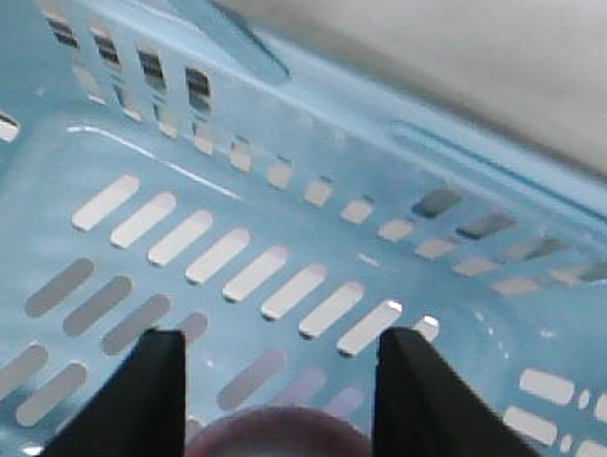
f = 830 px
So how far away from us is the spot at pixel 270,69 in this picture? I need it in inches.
7.9
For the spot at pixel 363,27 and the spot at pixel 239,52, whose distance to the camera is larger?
spot at pixel 363,27
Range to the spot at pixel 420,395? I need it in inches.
3.8
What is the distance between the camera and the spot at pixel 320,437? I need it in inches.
4.5
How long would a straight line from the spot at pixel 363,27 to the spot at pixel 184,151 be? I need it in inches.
3.4
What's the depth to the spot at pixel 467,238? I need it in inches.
11.1
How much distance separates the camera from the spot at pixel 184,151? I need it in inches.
12.8
